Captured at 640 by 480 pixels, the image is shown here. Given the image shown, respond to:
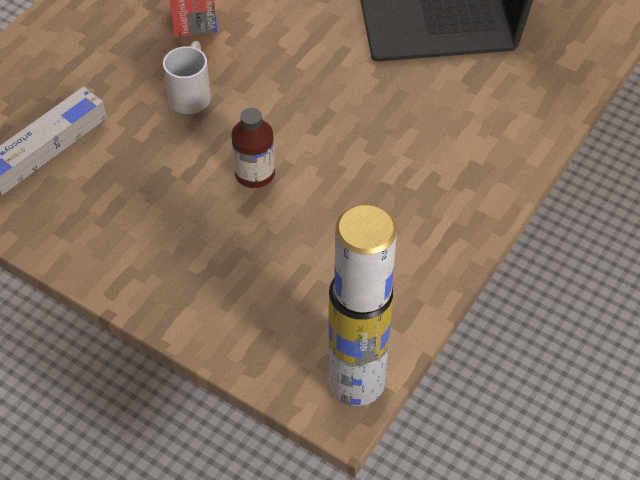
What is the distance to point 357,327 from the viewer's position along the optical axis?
1.370 metres

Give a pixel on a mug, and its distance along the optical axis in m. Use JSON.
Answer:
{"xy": [187, 79], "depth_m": 1.767}

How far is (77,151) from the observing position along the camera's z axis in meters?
1.784

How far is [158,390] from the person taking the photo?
2.231 m

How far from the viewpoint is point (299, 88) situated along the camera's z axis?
186.0 centimetres

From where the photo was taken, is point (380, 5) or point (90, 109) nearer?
point (90, 109)

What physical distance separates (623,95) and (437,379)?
85.6 cm

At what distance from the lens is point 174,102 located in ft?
5.961

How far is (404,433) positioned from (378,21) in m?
0.751

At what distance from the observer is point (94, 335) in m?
2.301

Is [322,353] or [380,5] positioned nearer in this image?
[322,353]

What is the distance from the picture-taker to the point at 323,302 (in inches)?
64.03

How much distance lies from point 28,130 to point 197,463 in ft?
2.342

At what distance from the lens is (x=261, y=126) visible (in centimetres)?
167.0

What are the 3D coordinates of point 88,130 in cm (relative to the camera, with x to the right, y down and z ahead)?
(-35.0, -16.5, 180.4)

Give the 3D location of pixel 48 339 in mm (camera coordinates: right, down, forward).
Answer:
(-522, 191, 2296)

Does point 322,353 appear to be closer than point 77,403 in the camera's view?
Yes

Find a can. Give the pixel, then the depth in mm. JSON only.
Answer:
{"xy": [364, 257], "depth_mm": 1264}

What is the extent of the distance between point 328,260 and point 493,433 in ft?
2.224
